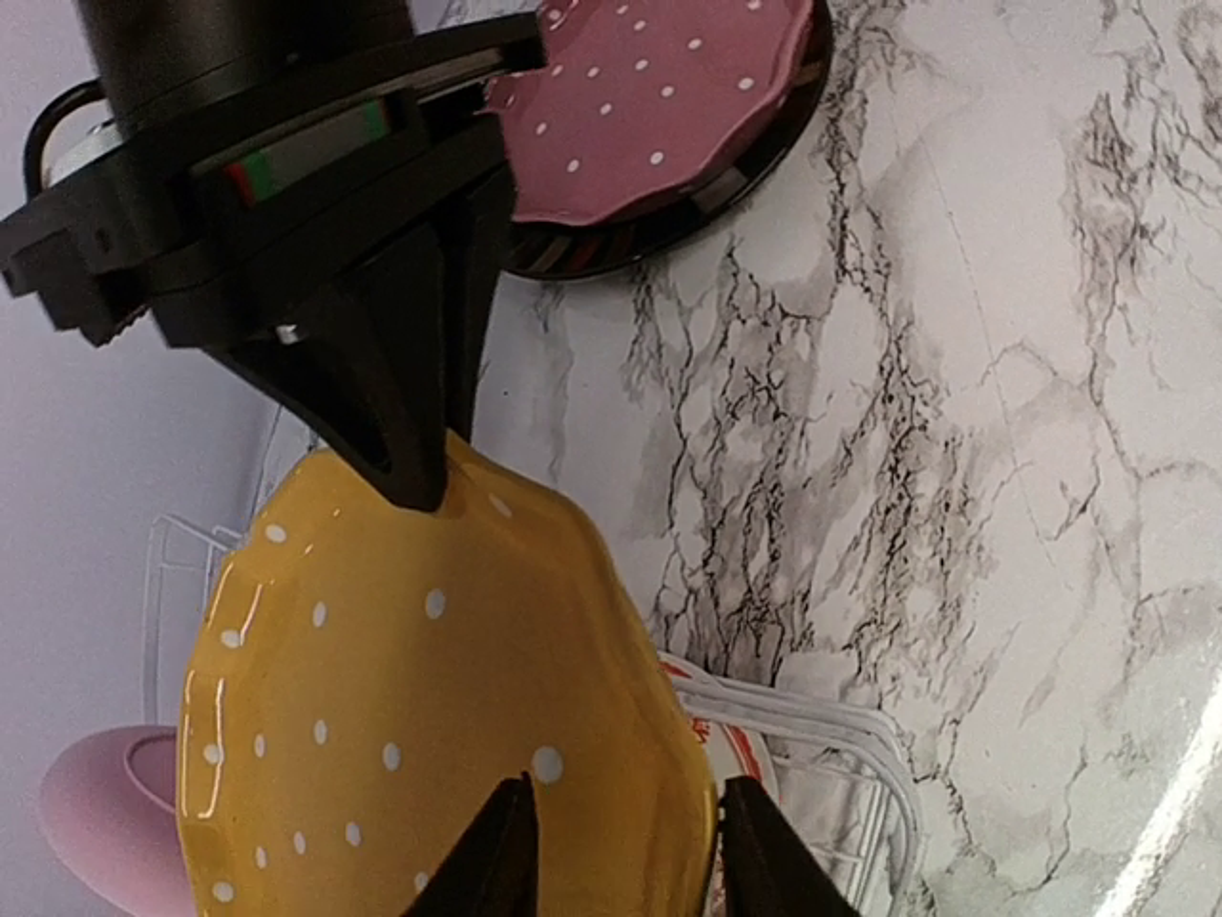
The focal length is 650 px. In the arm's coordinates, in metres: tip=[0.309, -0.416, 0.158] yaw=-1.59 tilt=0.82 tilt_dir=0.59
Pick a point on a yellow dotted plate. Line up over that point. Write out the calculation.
Yellow dotted plate: pixel (422, 707)
Where the gripper would land: (644, 800)
Error right in the image: about -0.062 m
Error up in the image: about 0.010 m
Image right, in the arm's axes = (cos(yaw), sin(yaw)) = (cos(-1.59), sin(-1.59)) = (-0.019, -1.000)
Image up, in the arm's axes = (-sin(yaw), cos(yaw)) = (1.000, -0.019)
Move = error right * image right + error up * image up = -0.062 * (-0.019, -1.000) + 0.010 * (1.000, -0.019) = (0.011, 0.062) m
Target = tip + move = (0.309, -0.416) + (0.011, 0.062) = (0.320, -0.354) m
Distance to move = sqrt(0.011^2 + 0.062^2) = 0.063 m
Already lined up (within 0.02 m)? 0.063 >= 0.02, so no
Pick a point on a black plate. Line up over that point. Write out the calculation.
Black plate: pixel (629, 249)
Where the gripper would land: (644, 800)
Error right in the image: about -0.068 m
Error up in the image: about 0.182 m
Image right, in the arm's axes = (cos(yaw), sin(yaw)) = (cos(-1.59), sin(-1.59)) = (-0.019, -1.000)
Image up, in the arm's axes = (-sin(yaw), cos(yaw)) = (1.000, -0.019)
Move = error right * image right + error up * image up = -0.068 * (-0.019, -1.000) + 0.182 * (1.000, -0.019) = (0.183, 0.065) m
Target = tip + move = (0.309, -0.416) + (0.183, 0.065) = (0.492, -0.351) m
Distance to move = sqrt(0.183^2 + 0.065^2) = 0.194 m
Already lined up (within 0.02 m)? 0.194 >= 0.02, so no
